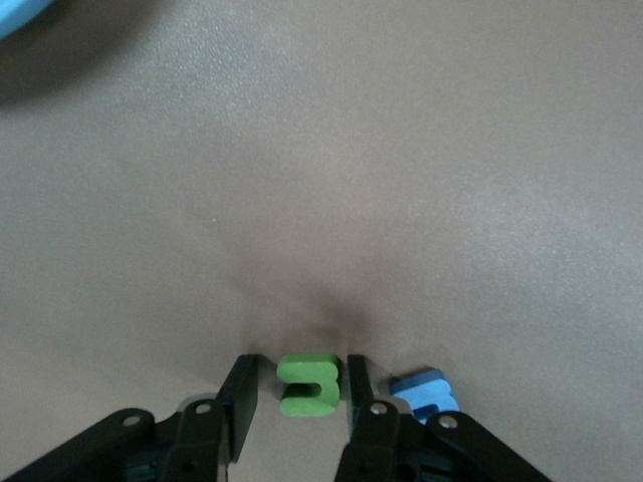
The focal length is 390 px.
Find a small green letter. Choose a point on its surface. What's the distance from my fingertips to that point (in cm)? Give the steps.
Where the fingertips would meet: at (300, 392), depth ≈ 16.4 cm
Small green letter: at (311, 396), depth ≈ 15.2 cm
Forward = object depth − fingertip depth = 15.2 − 16.4 = -1.2 cm
Right of the fingertips ≈ 0.5 cm
Down from the fingertips ≈ -0.3 cm
Total distance = √(forward² + right² + down²) = √((-1.2)² + 0.5² + (-0.3)²) = 1.3 cm
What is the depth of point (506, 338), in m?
0.147
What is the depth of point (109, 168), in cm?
14.3
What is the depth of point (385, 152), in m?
0.137
